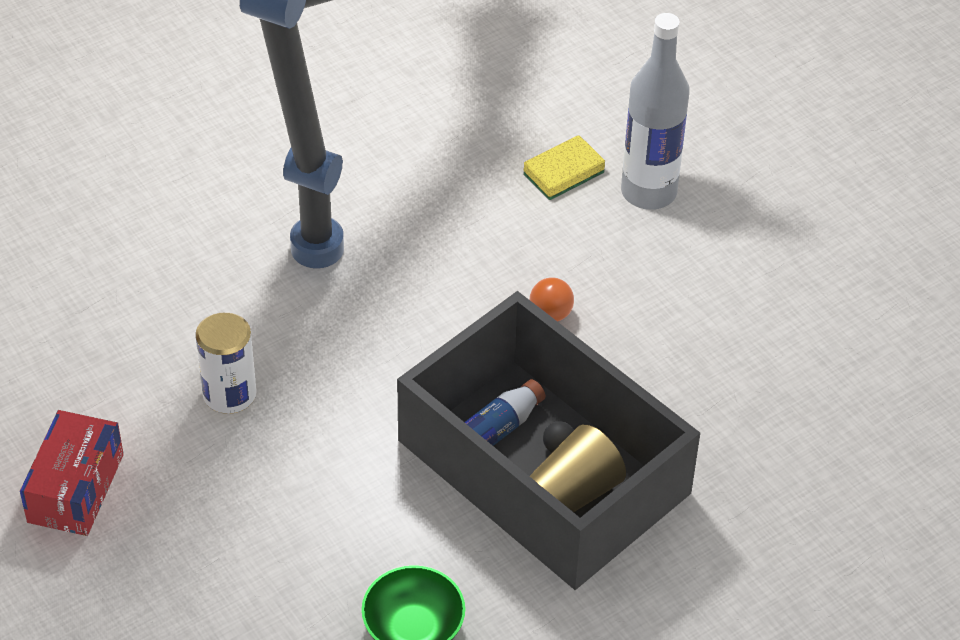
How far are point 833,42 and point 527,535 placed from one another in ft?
3.236

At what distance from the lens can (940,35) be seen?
3230 millimetres

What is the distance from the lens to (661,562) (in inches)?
103.76

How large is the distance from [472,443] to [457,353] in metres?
0.145

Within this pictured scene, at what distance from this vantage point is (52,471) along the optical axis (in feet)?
8.612

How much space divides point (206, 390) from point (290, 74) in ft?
1.335

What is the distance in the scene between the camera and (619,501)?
2.550m

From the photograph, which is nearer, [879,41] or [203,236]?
[203,236]

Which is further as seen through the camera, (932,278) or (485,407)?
(932,278)

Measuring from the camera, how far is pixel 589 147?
9.969 ft

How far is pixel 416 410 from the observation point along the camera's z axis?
2660mm

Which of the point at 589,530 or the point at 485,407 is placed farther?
the point at 485,407

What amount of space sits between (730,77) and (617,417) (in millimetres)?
675

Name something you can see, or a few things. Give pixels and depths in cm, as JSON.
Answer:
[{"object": "bottle", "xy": [506, 412], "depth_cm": 271.9}, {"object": "cup", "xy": [581, 468], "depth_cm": 262.4}]

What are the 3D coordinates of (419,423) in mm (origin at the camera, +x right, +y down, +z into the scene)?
(-72, 123, 2673)

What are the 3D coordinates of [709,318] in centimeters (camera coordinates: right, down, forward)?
(29.3, -0.2, 287.9)

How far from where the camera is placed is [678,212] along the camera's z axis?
299.7cm

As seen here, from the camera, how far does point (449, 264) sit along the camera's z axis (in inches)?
115.38
